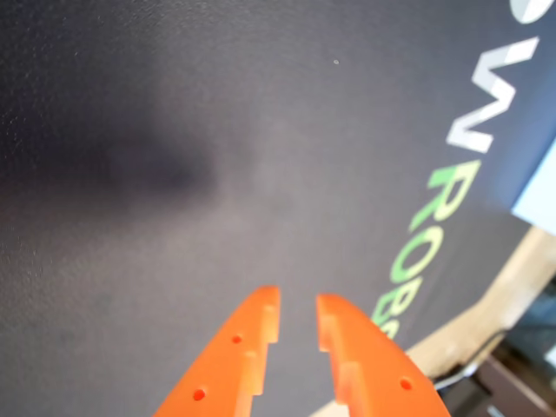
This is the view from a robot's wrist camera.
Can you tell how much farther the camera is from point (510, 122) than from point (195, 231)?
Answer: 126 millimetres.
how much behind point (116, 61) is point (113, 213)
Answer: 23 millimetres.
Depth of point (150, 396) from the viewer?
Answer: 182 millimetres.
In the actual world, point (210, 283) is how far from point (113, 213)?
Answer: 81 millimetres.
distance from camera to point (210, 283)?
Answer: 160 millimetres.
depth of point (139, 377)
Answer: 168 millimetres.
